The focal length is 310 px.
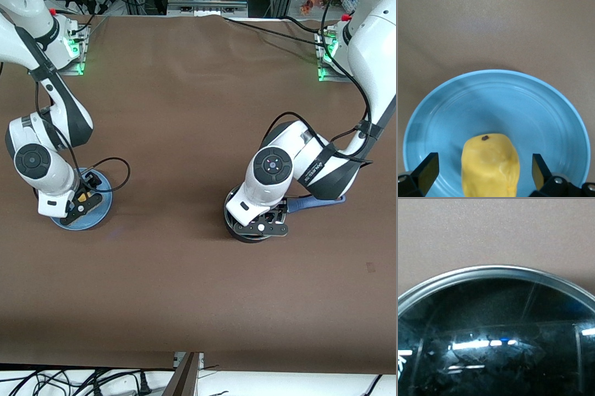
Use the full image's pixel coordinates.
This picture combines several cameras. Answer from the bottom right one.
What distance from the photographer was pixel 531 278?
158 mm

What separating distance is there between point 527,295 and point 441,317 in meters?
0.047

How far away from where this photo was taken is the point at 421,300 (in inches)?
6.48

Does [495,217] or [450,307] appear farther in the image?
[495,217]

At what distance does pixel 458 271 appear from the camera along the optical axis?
0.162m

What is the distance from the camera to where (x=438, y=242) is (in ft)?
0.799

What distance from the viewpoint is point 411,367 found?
165 millimetres

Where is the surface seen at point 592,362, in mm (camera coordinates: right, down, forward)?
(52, 35, 164)

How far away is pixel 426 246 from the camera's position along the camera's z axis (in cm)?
24.5

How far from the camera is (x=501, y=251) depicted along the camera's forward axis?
24.0 centimetres

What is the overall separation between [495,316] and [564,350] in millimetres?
41

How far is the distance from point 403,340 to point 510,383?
6.1 cm

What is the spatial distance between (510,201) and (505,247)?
3.6 cm

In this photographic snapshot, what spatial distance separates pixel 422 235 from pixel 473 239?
40 mm

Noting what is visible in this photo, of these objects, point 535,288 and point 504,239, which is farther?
point 504,239

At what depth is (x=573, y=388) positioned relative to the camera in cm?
16.5

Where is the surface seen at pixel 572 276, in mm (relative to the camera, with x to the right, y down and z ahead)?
(59, -17, 238)

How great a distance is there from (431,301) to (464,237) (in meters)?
0.091

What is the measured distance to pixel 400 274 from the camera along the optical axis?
9.85 inches

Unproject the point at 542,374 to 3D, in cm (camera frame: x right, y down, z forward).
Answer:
(2.5, 4.2, 16.4)

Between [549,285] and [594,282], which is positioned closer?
[549,285]
